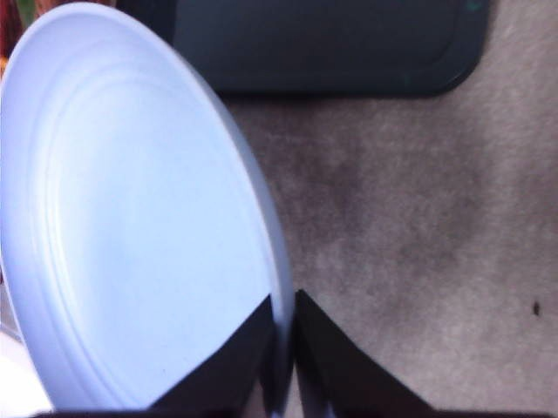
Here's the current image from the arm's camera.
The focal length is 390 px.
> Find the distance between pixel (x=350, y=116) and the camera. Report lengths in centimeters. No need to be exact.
Around 21 cm.
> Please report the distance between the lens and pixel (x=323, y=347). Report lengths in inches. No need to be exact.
Around 3 in.
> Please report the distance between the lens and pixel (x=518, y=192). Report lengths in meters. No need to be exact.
Around 0.17 m.
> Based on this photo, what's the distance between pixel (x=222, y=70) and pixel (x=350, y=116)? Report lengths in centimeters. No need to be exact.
Around 10 cm.
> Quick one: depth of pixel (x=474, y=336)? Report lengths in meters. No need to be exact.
Around 0.17 m.
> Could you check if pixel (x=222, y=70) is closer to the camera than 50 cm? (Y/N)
Y.
